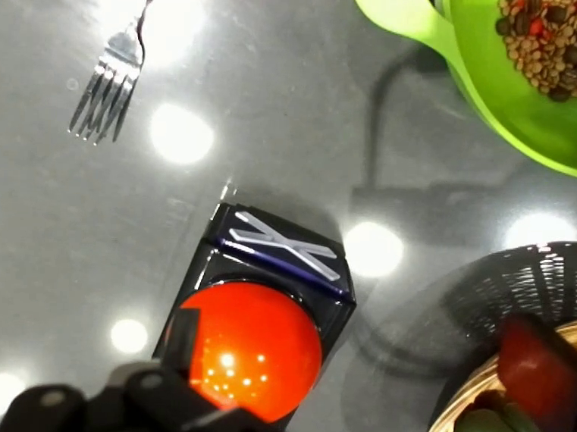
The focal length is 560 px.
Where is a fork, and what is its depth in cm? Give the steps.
Pixel: (111, 83)
Edge pixels: (98, 60), (138, 79)
Span in pixels = sqrt((138 - 98)^2 + (79 - 60)^2) = 44 px
Physical span: about 2.7 cm
Depth = focal length * physical span / span in pixels = 560 * 2.7 / 44 = 34.4 cm
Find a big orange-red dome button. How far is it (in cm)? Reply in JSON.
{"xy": [259, 349], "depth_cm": 29.2}
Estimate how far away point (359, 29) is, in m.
0.325
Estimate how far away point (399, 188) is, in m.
0.358
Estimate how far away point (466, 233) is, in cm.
36.5
